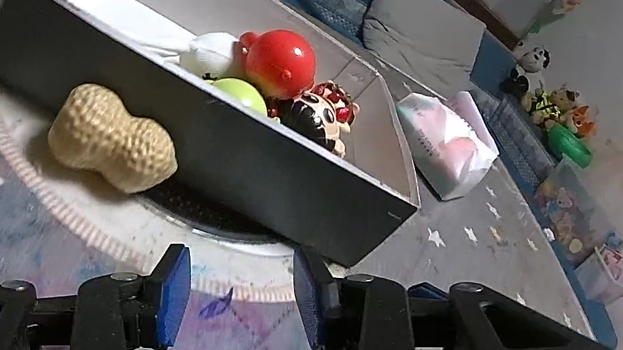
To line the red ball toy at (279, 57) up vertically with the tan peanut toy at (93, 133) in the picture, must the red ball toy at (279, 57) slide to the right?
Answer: No.
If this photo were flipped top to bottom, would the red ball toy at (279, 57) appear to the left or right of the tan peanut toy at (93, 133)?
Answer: Right.
